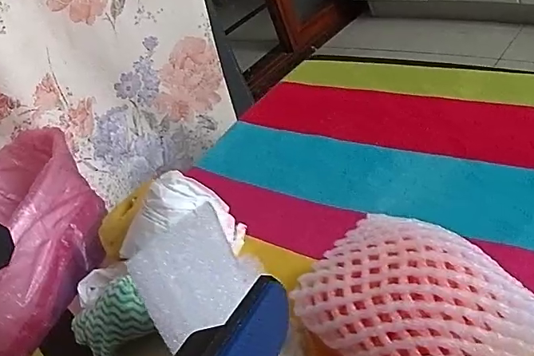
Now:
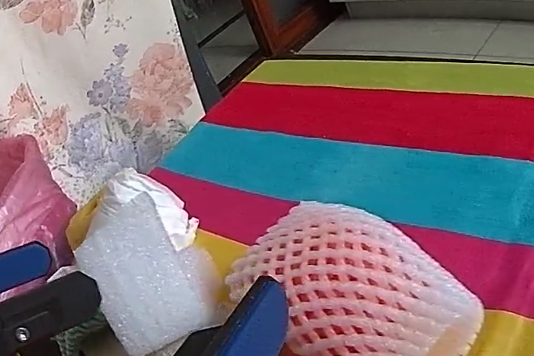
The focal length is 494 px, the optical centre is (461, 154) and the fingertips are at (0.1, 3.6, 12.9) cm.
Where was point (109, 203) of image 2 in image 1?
[154, 206]
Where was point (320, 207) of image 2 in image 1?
[392, 222]
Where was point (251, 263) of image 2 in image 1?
[321, 278]
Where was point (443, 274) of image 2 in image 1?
[527, 294]
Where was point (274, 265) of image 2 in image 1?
[349, 282]
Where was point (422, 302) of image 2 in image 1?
[510, 323]
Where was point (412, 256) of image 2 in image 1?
[496, 276]
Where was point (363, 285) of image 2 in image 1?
[449, 305]
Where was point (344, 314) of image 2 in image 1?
[430, 335]
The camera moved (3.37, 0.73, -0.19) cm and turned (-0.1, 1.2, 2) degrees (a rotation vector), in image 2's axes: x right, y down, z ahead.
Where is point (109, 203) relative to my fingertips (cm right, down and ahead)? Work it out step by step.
Match in image 1: (154, 206)
Lens distortion: too large to triangulate
Depth ≈ 26.0 cm
Right of the camera ≈ -22.8 cm
Down from the camera ≈ 3.2 cm
From the fingertips = (right, down, depth) - fingertips = (-22.8, 3.2, 26.0) - (0.1, 3.6, 12.9) = (-22.9, -0.4, 13.1) cm
Between the fingers? no
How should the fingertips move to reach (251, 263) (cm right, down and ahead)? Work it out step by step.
Match in image 1: (321, 278)
Lens distortion: too large to triangulate
Depth ≈ 21.7 cm
Right of the camera ≈ -10.1 cm
Down from the camera ≈ 5.2 cm
From the fingertips = (right, down, depth) - fingertips = (-10.1, 5.2, 21.7) - (0.1, 3.6, 12.9) = (-10.2, 1.6, 8.8) cm
Between the fingers? no
